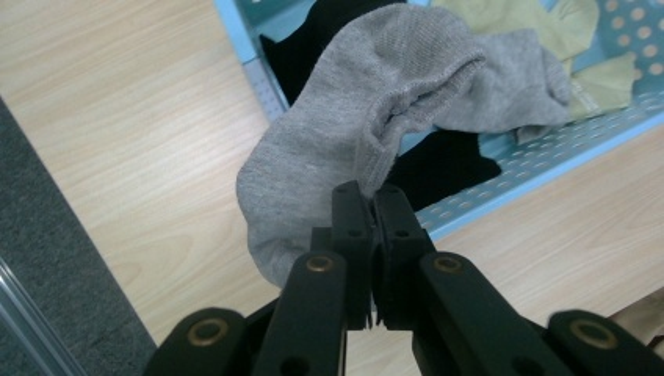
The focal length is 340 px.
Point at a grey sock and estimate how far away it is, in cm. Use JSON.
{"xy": [516, 97], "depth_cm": 25.8}
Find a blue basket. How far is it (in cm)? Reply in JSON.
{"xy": [537, 160], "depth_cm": 24.1}
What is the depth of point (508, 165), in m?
0.259
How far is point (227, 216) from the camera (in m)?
0.283
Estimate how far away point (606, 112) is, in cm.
26.0
